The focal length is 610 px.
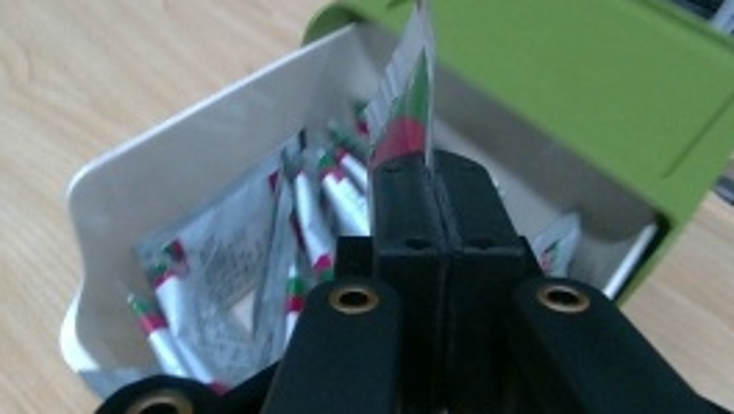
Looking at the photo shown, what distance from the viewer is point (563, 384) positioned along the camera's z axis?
61mm

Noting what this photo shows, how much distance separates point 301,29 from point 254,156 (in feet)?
0.705

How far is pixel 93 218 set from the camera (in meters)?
0.183

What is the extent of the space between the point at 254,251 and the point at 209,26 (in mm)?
216

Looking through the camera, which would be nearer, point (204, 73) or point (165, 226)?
point (165, 226)

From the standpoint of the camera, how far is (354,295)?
76 mm

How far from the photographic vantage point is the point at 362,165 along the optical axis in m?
0.243

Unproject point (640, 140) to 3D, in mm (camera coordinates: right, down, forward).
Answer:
(89, -22, 196)

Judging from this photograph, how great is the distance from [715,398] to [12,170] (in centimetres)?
36.1

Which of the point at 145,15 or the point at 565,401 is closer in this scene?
the point at 565,401

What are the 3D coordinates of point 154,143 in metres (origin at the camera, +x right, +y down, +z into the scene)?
(-0.066, -0.020, 0.185)

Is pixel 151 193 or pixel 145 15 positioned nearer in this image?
pixel 151 193

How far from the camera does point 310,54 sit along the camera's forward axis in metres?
0.217

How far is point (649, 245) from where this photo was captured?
0.588 feet

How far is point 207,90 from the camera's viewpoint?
36.6 cm

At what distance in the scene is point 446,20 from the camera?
0.745 ft

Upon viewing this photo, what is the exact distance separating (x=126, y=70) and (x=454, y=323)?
1.120 feet
